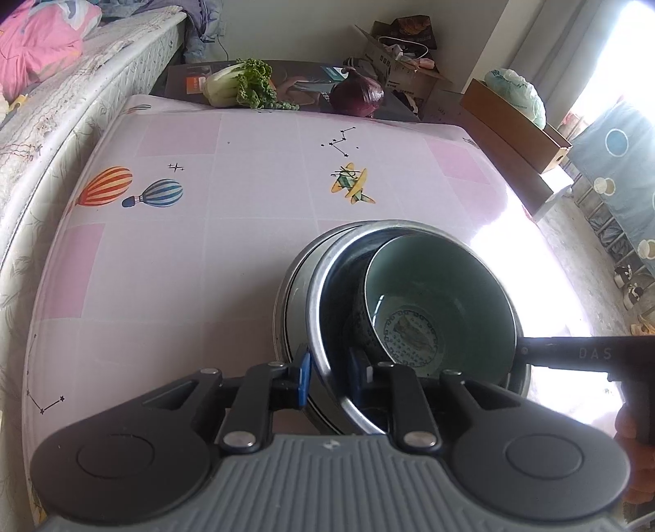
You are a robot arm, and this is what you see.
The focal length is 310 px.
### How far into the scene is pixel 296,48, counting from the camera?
1.371 m

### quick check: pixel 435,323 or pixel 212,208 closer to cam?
Pixel 435,323

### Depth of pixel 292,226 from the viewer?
0.276 m

